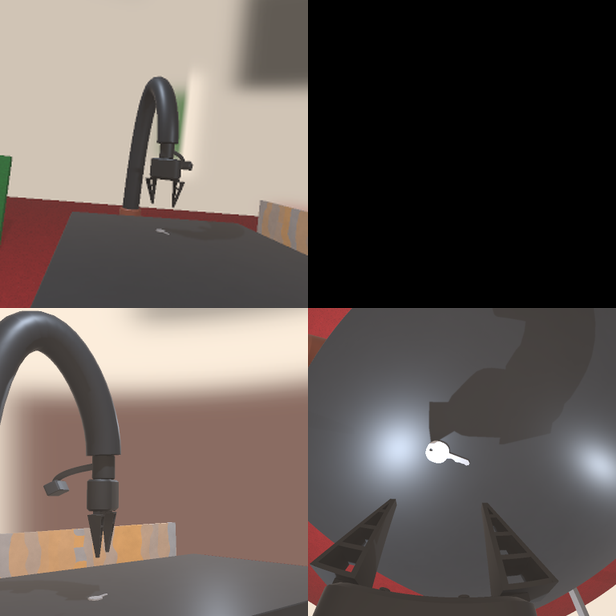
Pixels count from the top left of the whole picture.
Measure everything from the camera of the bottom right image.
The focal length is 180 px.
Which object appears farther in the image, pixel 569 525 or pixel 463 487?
pixel 569 525

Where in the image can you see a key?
[442,453]

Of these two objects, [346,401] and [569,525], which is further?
[569,525]

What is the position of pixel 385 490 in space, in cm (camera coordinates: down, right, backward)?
(4.0, -10.7, -24.0)

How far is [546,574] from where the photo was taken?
7.8cm

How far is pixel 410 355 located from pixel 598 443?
0.288 meters

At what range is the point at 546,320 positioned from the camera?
0.162 metres

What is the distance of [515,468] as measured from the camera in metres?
0.237

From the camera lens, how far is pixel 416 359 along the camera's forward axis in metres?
0.177

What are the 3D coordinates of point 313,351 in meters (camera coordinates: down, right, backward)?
(-0.165, -0.216, -0.174)

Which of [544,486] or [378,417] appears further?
[544,486]

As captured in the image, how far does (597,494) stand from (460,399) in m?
0.289

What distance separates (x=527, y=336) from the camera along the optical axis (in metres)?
0.171

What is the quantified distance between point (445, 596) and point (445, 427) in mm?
405

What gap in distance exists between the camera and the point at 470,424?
0.211 m

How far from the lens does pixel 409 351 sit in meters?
0.173

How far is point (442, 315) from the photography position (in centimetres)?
15.8

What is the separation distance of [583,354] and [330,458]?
379 mm
